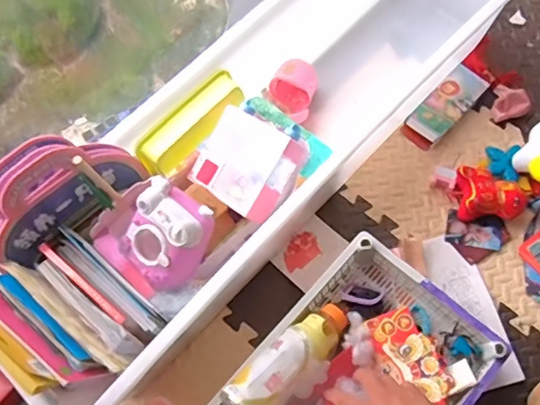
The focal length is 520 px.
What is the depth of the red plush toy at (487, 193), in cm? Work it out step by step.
Edge pixels: (457, 197), (528, 197)
Physical span ≈ 11.6 cm
Span in pixels = 528 - 457 = 71 px
Depth = focal length · physical span / span in pixels = 520 · 11.6 / 71 = 85.0 cm
